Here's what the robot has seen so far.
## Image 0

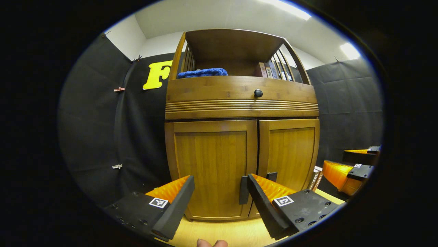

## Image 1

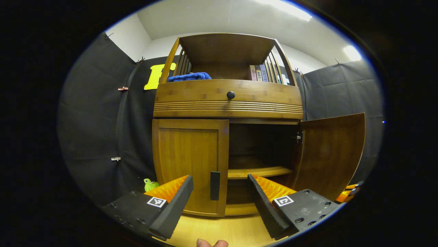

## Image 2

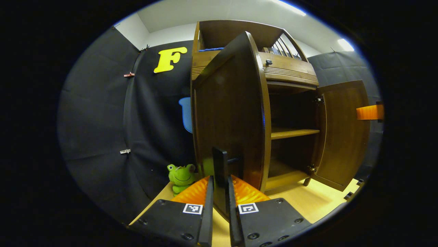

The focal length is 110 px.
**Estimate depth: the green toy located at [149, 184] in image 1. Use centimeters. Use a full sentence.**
The range from the camera to the green toy located at [149, 184] in image 1 is 45.6 centimeters.

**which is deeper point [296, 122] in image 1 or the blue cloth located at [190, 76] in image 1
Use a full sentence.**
Of point [296, 122] in image 1 and the blue cloth located at [190, 76] in image 1, the camera is farther from the blue cloth located at [190, 76] in image 1.

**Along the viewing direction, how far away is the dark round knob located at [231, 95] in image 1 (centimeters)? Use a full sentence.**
The distance between the lens and the dark round knob located at [231, 95] in image 1 is 33.0 centimeters.

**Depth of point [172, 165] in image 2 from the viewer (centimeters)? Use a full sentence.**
Point [172, 165] in image 2 lies at roughly 50.0 centimeters from the camera.

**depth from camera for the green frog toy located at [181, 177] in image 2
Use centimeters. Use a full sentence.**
The z-distance from the camera to the green frog toy located at [181, 177] in image 2 is 46.4 centimeters.

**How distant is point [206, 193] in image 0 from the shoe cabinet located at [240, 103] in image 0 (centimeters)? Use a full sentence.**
The straight-line distance between the shoe cabinet located at [240, 103] in image 0 and point [206, 193] in image 0 is 36.1 centimeters.

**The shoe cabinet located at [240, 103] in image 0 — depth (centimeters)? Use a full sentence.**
The image puts the shoe cabinet located at [240, 103] in image 0 at a depth of 31.4 centimeters.

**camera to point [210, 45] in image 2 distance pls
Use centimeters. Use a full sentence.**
The image puts point [210, 45] in image 2 at a depth of 67.3 centimeters.

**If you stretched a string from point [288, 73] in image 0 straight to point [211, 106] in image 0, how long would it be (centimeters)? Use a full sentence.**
The segment joining point [288, 73] in image 0 and point [211, 106] in image 0 has a length of 59.8 centimeters.

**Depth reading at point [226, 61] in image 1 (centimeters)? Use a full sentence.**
Point [226, 61] in image 1 lies at roughly 72.5 centimeters from the camera.

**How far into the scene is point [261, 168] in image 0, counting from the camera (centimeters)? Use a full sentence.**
Looking through the camera, point [261, 168] in image 0 is about 30.8 centimeters away.

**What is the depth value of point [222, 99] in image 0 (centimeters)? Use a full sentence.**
From the lens, point [222, 99] in image 0 is about 31.6 centimeters away.

